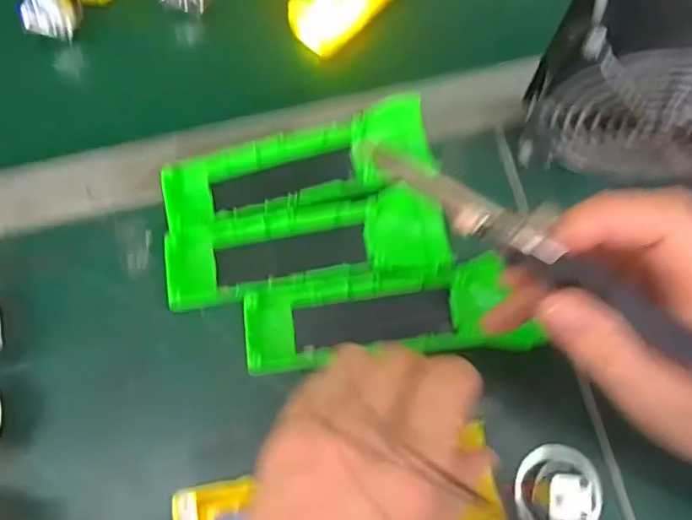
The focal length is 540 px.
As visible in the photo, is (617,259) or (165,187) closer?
(617,259)

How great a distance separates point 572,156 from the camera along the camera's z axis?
320 mm

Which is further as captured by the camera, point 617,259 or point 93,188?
point 93,188

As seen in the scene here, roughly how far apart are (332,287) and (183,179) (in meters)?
0.11

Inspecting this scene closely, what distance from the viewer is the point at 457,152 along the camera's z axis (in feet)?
1.14

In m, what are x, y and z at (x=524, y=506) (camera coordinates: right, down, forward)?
(0.094, 0.129, 0.284)

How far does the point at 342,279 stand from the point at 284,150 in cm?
9.0

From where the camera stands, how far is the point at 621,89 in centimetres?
25.4

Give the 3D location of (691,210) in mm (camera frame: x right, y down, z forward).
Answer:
(117, -17, 182)

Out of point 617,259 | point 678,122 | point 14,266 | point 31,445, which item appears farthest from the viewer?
point 14,266

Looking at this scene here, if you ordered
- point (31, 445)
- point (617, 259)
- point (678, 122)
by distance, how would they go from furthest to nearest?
point (31, 445) > point (678, 122) > point (617, 259)

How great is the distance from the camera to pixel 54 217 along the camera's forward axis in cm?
34.0

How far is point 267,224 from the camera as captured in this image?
1.044ft

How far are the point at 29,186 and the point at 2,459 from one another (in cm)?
16.4

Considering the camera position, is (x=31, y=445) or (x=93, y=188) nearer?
(x=31, y=445)

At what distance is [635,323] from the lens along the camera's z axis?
0.641 feet

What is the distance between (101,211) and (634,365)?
0.991 feet

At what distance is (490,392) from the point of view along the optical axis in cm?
32.2

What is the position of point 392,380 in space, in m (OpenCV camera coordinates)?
(0.019, 0.049, 0.218)

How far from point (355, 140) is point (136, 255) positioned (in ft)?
0.50

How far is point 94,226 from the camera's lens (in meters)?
0.34

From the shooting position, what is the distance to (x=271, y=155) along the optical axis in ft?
1.09

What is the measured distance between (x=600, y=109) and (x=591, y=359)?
146mm
